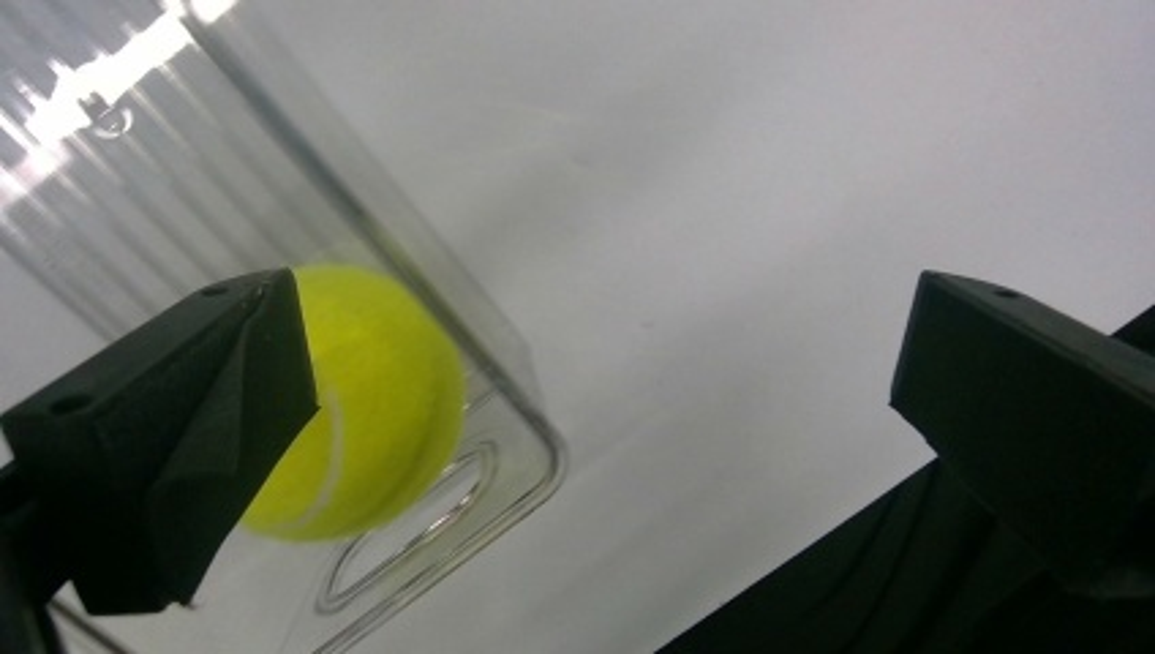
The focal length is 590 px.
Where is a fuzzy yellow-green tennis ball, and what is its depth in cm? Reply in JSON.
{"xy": [366, 456], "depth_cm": 12.2}
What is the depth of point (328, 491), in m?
0.122
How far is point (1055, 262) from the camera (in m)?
0.210
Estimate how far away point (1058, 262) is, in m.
0.211
